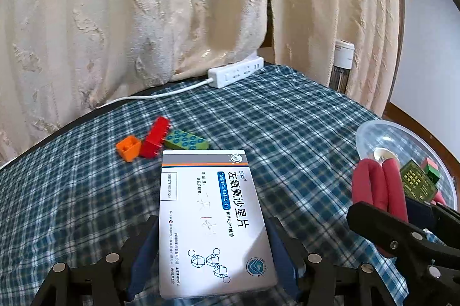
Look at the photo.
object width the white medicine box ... 6.2 centimeters.
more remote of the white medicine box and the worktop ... The worktop.
